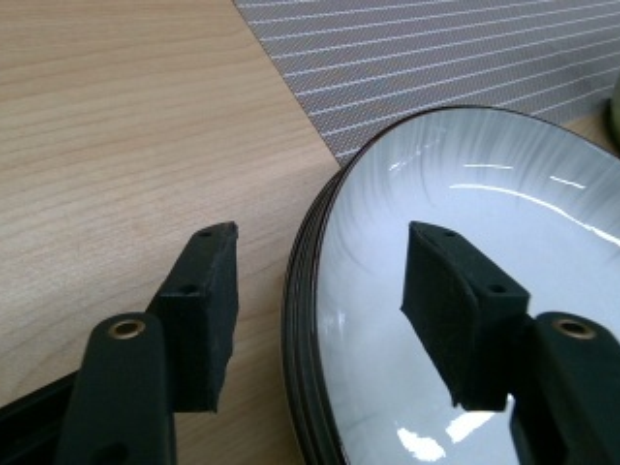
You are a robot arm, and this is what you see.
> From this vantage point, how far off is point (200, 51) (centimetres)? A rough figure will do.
about 20 centimetres
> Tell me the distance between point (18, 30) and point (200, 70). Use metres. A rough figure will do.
about 0.08 metres
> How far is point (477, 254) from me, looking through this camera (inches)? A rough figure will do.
about 3 inches
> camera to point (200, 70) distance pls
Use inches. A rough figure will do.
about 8 inches
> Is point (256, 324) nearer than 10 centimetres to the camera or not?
no
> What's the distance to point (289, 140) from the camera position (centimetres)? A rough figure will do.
about 19 centimetres
